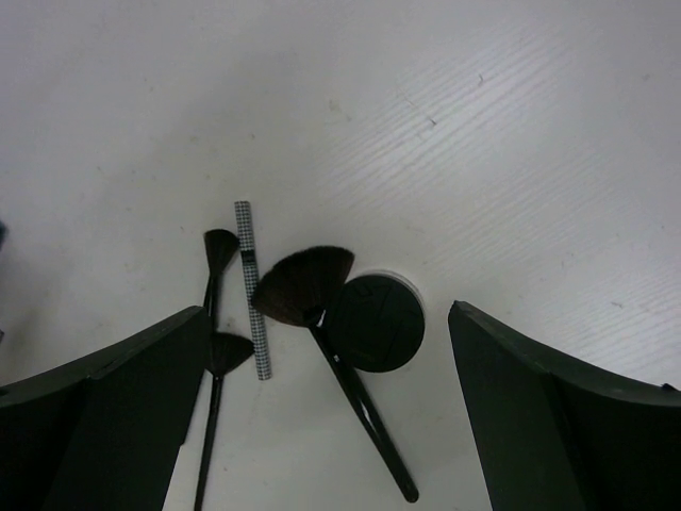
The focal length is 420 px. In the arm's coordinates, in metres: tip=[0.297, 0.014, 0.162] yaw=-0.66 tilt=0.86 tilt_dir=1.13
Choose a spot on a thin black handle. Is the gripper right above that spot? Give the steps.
Thin black handle: at (348, 378)
Where the gripper would land: (380, 282)
Offset right in the image ≈ -0.026 m
Offset up in the image ≈ -0.068 m
Image right, in the arm's axes = (cos(yaw), sin(yaw)) = (cos(-0.66), sin(-0.66)) = (0.790, -0.613)
Image up, in the arm's axes = (-sin(yaw), cos(yaw)) = (0.613, 0.790)
Move = offset right × image right + offset up × image up = -0.026 × (0.790, -0.613) + (-0.068) × (0.613, 0.790) = (-0.062, -0.038) m
New position = tip + move = (0.297, 0.014) + (-0.062, -0.038) = (0.235, -0.024) m
Distance to move = √((-0.062)² + (-0.038)²) = 0.073 m
Lined up (within 0.02 m)? 0.073 ≥ 0.02, so no
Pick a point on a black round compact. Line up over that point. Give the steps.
Black round compact: at (375, 324)
Where the gripper would land: (380, 282)
Offset right in the image ≈ -0.003 m
Offset up in the image ≈ -0.026 m
Image right, in the arm's axes = (cos(yaw), sin(yaw)) = (cos(-0.66), sin(-0.66)) = (0.790, -0.613)
Image up, in the arm's axes = (-sin(yaw), cos(yaw)) = (0.613, 0.790)
Move = offset right × image right + offset up × image up = -0.003 × (0.790, -0.613) + (-0.026) × (0.613, 0.790) = (-0.018, -0.019) m
New position = tip + move = (0.297, 0.014) + (-0.018, -0.019) = (0.279, -0.005) m
Distance to move = √((-0.018)² + (-0.019)²) = 0.026 m
Lined up before the move (within 0.02 m)? 0.026 ≥ 0.02, so no
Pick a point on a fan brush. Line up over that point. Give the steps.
Fan brush: at (299, 287)
Where the gripper would land: (380, 282)
Offset right in the image ≈ -0.057 m
Offset up in the image ≈ -0.005 m
Image right, in the arm's axes = (cos(yaw), sin(yaw)) = (cos(-0.66), sin(-0.66)) = (0.790, -0.613)
Image up, in the arm's axes = (-sin(yaw), cos(yaw)) = (0.613, 0.790)
Move = offset right × image right + offset up × image up = -0.057 × (0.790, -0.613) + (-0.005) × (0.613, 0.790) = (-0.048, 0.031) m
New position = tip + move = (0.297, 0.014) + (-0.048, 0.031) = (0.249, 0.045) m
Distance to move = √((-0.048)² + 0.031²) = 0.057 m
Lined up before the move (within 0.02 m)? 0.057 ≥ 0.02, so no
